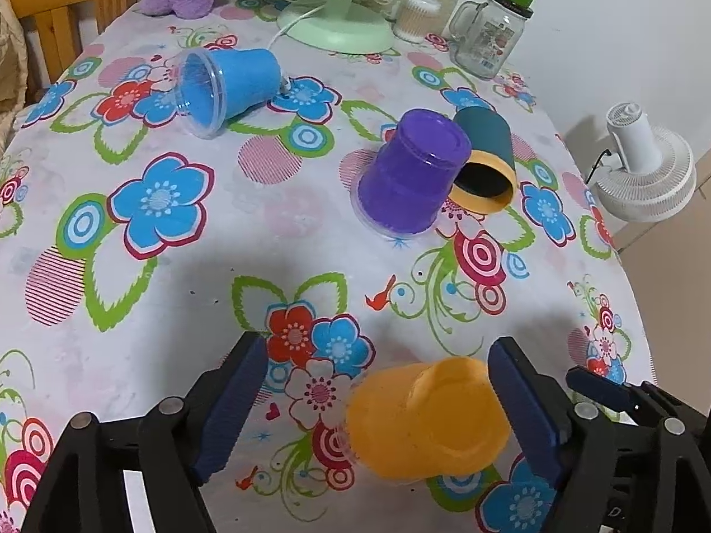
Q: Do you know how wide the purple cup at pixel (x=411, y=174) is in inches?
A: Approx. 2.3 in.
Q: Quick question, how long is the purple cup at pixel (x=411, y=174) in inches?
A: Approx. 3.8 in.
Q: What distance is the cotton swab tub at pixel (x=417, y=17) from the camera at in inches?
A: Approx. 17.4 in.
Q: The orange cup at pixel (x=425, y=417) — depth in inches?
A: Approx. 4.9 in.
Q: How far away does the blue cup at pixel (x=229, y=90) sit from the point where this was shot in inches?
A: Approx. 9.0 in.
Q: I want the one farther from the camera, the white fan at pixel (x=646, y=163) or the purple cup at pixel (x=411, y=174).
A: The white fan.
